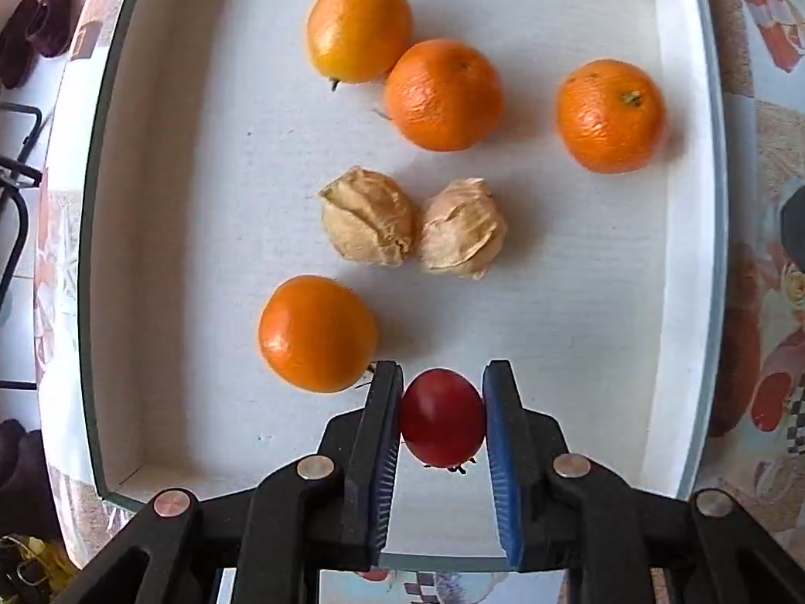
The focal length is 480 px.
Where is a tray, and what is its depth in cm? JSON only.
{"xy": [217, 143], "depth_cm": 16.4}
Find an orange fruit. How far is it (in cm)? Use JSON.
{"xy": [316, 329], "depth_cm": 13.8}
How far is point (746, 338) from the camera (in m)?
0.170
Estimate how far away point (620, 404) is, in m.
0.166
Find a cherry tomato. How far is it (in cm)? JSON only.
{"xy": [441, 405], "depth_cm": 10.6}
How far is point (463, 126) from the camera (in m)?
0.141
